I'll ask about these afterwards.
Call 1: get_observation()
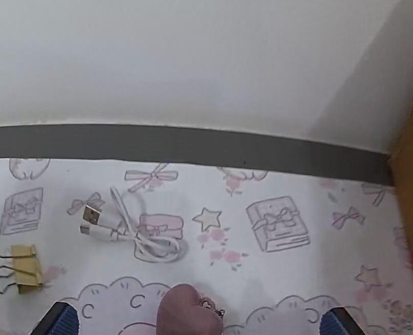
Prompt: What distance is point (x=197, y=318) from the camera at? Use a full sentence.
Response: From where the picture was taken, point (x=197, y=318) is about 14.3 cm away.

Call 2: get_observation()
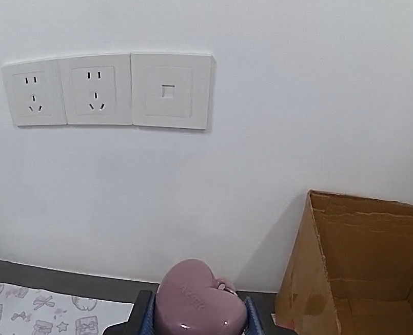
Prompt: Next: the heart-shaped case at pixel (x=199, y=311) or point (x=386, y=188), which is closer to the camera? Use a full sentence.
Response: Of the heart-shaped case at pixel (x=199, y=311) and point (x=386, y=188), the shallower in depth is the heart-shaped case at pixel (x=199, y=311).

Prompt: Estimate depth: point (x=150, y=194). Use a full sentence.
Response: The range from the camera to point (x=150, y=194) is 41.4 cm.

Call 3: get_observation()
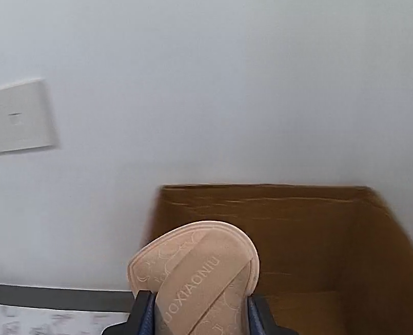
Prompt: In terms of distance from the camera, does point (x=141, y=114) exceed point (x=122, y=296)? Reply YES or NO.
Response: NO.

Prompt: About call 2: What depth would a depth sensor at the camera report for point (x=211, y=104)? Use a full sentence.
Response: Point (x=211, y=104) has a depth from the camera of 34.4 cm.

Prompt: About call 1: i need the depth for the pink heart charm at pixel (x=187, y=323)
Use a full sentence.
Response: The depth of the pink heart charm at pixel (x=187, y=323) is 14.2 cm.

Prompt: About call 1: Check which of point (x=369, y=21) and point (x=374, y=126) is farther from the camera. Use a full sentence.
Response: Of point (x=369, y=21) and point (x=374, y=126), the camera is farther from point (x=374, y=126).

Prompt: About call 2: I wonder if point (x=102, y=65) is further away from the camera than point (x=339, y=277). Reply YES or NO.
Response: NO.

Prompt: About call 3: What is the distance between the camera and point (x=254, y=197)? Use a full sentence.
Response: Along the camera's viewing axis, point (x=254, y=197) is 42.0 cm out.

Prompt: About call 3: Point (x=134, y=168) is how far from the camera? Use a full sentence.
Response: Along the camera's viewing axis, point (x=134, y=168) is 41.2 cm out.

